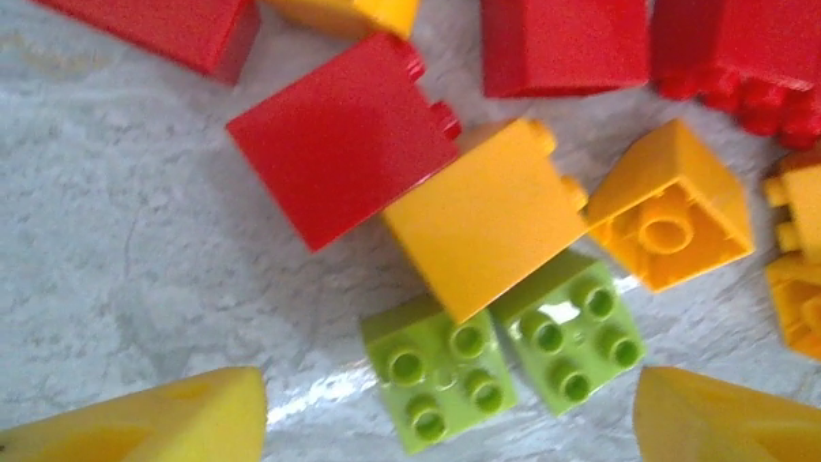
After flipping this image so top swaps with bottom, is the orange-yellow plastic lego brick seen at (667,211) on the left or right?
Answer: right
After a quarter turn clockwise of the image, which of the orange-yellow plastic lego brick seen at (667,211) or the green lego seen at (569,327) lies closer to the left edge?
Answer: the green lego
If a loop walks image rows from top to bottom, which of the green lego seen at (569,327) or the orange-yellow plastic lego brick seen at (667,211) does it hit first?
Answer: the orange-yellow plastic lego brick
